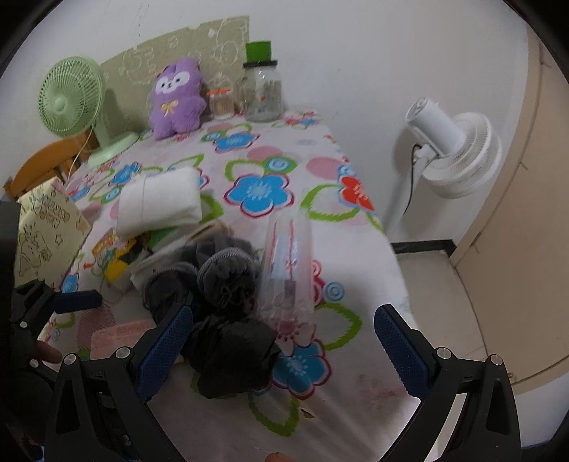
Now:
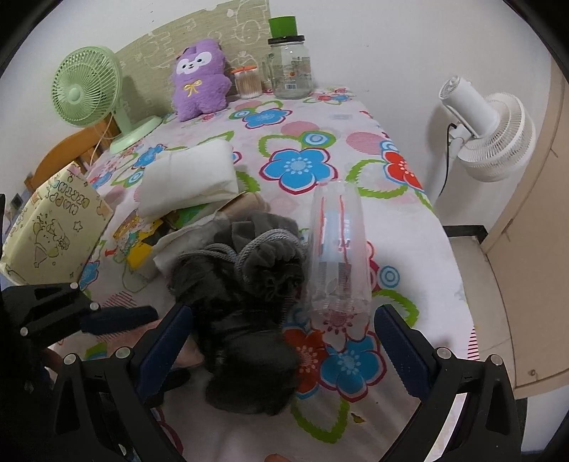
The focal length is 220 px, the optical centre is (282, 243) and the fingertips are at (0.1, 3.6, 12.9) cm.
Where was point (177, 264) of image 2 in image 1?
[150, 280]
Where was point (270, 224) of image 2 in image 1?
[228, 244]
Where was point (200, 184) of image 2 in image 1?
[170, 209]
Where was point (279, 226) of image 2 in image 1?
[235, 245]
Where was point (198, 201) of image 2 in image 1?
[168, 224]
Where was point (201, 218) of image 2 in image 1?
[171, 241]
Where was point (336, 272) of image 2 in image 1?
[283, 287]
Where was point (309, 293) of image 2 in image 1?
[259, 304]
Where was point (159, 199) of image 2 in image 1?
[135, 220]
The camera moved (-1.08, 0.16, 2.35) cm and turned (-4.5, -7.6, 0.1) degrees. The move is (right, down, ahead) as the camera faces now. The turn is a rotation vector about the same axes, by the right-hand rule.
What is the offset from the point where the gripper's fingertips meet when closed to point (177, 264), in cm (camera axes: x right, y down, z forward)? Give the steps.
Match in image 1: (150, 280)
Lens distortion: too large to triangulate
Depth by eye ≈ 13.1 cm
Right of the camera ≈ -6.8 cm
Down from the camera ≈ 1.4 cm
From the fingertips = (right, down, depth) - fingertips = (-6.8, 1.4, 13.1) - (0.1, 3.6, 12.9) = (-6.9, -2.2, 0.2) cm
Would closing now pinch that exact spot? no
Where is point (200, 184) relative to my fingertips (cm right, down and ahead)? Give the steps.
Match in image 1: (170, 209)
Lens distortion: large, but it mostly cancels out here
Without the rotation = (170, 209) rotated by (4.5, 7.6, -0.1) degrees = (203, 194)
Parallax in y = 194 - 184 = 10 px
Pixels from centre = 194 - 243 = -49 px
Depth = (focal length · move down - pixels from centre · move ahead) / parallax = (220 · 0.16 - (-49) · 2.35) / 10 = (35.2 - (-115.15)) / 10 = 150.35 / 10 = 15.0 cm
Right of the camera ≈ -6.1 cm
Down from the camera ≈ -4.3 cm
From the fingertips = (right, down, depth) - fingertips = (-6.1, -4.3, 15.0) - (0.1, 3.6, 12.9) = (-6.2, -7.9, 2.1) cm
Would closing now pinch that exact spot? no
